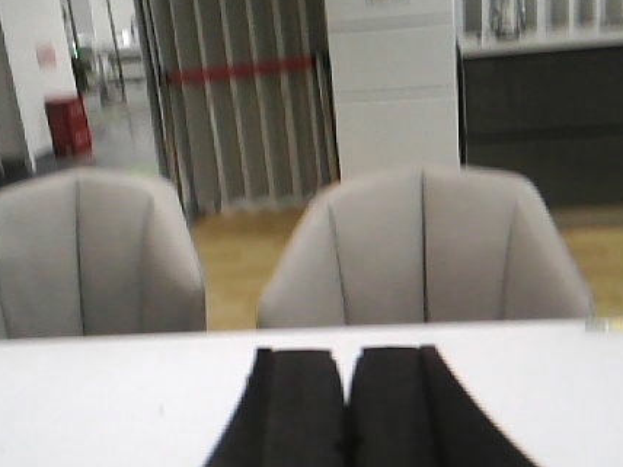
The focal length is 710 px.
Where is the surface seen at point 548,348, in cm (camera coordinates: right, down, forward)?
(28.8, 14.0, 87.2)

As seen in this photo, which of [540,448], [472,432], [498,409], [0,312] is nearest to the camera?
[472,432]

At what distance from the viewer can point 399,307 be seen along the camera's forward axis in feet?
3.678

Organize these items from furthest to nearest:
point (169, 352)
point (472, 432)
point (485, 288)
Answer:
point (485, 288) → point (169, 352) → point (472, 432)

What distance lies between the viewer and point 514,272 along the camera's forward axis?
3.398 ft

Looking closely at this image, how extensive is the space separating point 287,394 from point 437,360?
0.023 meters

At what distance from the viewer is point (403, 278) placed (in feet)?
3.681

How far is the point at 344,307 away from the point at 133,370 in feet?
1.119

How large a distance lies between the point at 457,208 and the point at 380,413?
1022 millimetres

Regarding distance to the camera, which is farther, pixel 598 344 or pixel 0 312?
pixel 0 312

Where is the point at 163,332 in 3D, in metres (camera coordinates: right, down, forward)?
(-0.248, 0.166, 1.225)

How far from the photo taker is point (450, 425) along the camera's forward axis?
3.43 inches

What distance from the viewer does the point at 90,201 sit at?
1307mm

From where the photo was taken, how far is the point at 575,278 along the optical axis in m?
0.997

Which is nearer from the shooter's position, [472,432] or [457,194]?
[472,432]

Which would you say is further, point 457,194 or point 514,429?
point 457,194

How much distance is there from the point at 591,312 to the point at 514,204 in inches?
7.37

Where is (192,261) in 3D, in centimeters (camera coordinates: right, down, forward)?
(-19.8, 4.6, 121.0)

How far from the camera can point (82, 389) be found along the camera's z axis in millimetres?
894

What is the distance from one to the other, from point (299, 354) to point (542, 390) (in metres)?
0.741

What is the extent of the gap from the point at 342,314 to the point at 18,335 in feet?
1.939

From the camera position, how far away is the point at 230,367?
0.902 metres

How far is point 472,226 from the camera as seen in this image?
1.076m
